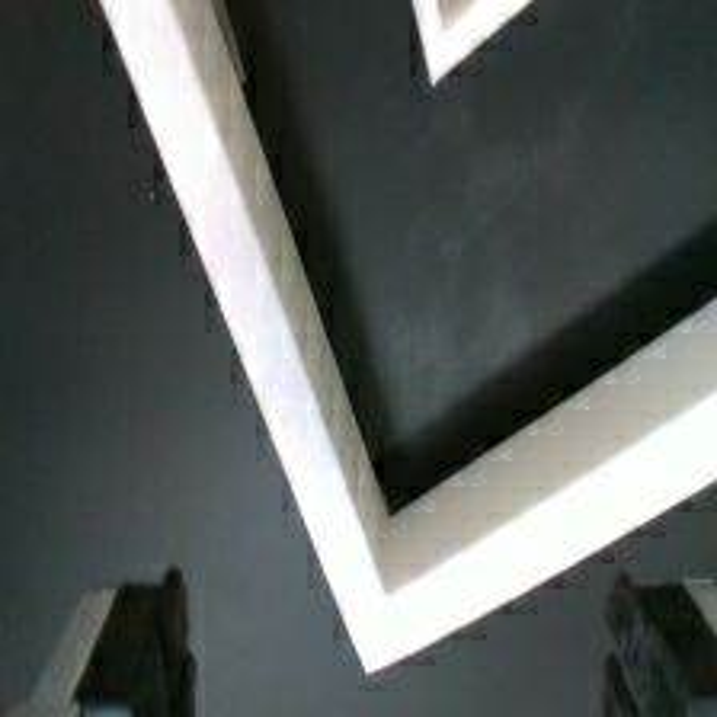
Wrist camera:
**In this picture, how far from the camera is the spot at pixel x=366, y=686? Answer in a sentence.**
Measured from the camera, the spot at pixel x=366, y=686 is 256 mm away.

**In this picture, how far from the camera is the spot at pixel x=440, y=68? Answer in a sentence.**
Measured from the camera, the spot at pixel x=440, y=68 is 147 mm away.

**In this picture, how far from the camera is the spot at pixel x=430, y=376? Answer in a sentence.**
Measured from the camera, the spot at pixel x=430, y=376 is 206 mm away.

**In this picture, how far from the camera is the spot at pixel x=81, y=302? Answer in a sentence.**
Measured from the camera, the spot at pixel x=81, y=302 is 216 mm away.

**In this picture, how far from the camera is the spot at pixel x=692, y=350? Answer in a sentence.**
Measured from the camera, the spot at pixel x=692, y=350 is 178 mm away.

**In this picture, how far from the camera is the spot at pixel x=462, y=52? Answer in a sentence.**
Measured from the camera, the spot at pixel x=462, y=52 is 145 mm away.

